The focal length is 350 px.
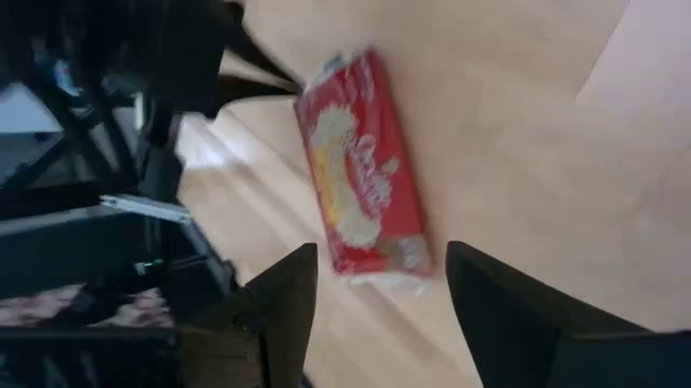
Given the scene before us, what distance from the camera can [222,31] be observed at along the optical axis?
162mm

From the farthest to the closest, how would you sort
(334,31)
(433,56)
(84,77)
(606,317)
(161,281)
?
(161,281) > (334,31) > (433,56) > (84,77) > (606,317)

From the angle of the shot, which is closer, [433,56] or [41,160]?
[433,56]

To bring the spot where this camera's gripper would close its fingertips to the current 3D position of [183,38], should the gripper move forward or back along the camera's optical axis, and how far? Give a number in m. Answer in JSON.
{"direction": "forward", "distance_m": 0.039}

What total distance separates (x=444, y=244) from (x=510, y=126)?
0.09 metres

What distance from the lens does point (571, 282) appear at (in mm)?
180

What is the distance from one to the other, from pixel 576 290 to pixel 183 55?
22.2 cm

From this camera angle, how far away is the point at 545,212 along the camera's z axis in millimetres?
183

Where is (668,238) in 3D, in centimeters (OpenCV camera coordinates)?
(13.9, 1.8, 14.9)

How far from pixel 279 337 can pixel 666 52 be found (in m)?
0.18

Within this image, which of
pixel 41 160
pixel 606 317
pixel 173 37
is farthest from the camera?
pixel 41 160

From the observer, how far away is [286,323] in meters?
0.07

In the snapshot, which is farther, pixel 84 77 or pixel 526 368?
pixel 84 77

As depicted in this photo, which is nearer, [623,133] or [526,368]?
[526,368]

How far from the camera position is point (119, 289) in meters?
0.71

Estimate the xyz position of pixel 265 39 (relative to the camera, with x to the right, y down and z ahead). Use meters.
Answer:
(-0.080, -0.156, 0.343)

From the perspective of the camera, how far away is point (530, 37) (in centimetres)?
17.3

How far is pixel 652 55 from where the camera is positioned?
0.14 metres

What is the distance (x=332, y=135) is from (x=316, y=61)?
0.07 m

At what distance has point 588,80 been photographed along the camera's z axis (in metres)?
0.16

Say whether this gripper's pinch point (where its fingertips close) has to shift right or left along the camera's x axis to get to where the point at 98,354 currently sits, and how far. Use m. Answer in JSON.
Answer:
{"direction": "left", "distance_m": 0.036}

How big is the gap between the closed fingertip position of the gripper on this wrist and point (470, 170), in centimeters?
12.5

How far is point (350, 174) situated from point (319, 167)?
1.42 inches

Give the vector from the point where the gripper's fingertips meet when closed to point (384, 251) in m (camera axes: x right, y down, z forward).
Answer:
(0.018, 0.022, 0.148)

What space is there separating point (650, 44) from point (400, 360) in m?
0.26

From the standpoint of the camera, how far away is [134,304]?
28.51 inches

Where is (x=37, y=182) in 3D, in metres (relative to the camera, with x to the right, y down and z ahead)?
(-0.471, -0.022, 0.526)
